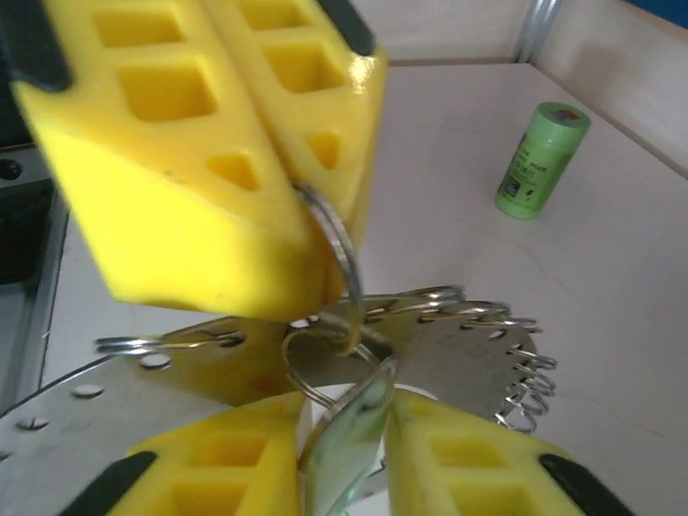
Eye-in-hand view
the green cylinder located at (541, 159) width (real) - 4.8 centimeters.
